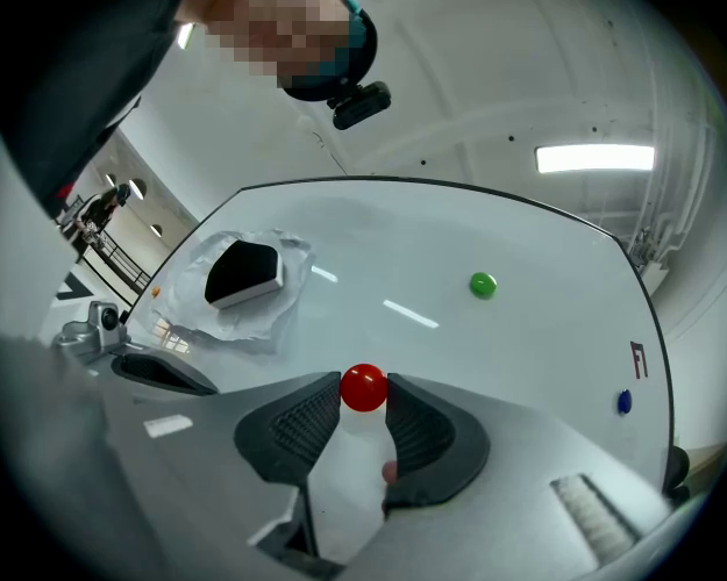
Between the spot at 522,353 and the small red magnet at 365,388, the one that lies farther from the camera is the spot at 522,353.
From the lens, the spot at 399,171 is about 198.9 centimeters away.
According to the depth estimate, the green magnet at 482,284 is 17.3 centimeters from the camera.
